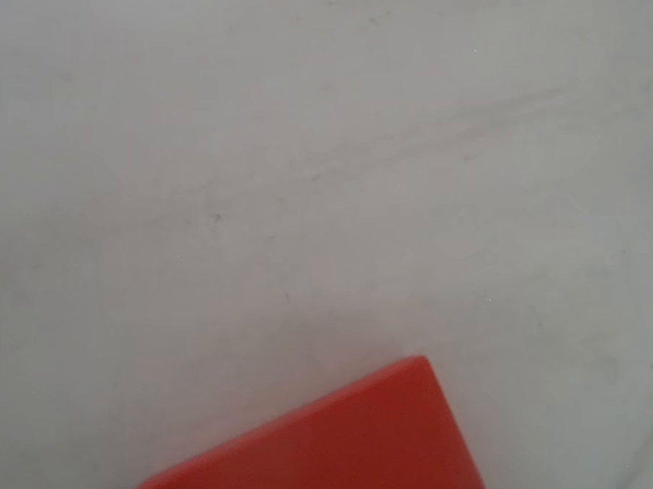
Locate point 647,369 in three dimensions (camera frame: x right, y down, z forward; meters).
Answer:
(0.067, 0.025, 0.109)

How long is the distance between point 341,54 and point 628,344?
88mm

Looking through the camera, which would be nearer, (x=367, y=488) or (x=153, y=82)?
(x=367, y=488)

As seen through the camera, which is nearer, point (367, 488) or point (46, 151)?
point (367, 488)

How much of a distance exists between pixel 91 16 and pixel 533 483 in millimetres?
142

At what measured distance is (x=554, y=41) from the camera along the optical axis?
12.5 centimetres

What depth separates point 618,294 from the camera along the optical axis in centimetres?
11.2

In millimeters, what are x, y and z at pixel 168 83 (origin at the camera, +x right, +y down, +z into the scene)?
(-38, -36, 117)

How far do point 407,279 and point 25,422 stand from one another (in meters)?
0.087

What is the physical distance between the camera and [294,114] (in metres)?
0.117

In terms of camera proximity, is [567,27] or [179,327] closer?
[179,327]

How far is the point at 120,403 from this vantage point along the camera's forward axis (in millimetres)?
100

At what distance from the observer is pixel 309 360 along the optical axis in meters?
0.105

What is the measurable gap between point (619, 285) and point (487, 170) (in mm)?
36

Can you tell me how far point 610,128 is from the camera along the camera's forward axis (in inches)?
4.75

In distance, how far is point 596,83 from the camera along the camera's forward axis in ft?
0.403

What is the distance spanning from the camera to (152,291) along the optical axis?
0.106 m

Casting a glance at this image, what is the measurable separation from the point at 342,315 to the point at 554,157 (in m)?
0.059

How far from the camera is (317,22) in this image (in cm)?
12.2

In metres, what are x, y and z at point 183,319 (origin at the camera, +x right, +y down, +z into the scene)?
(-0.032, 0.016, 0.105)

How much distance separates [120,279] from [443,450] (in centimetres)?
7.4
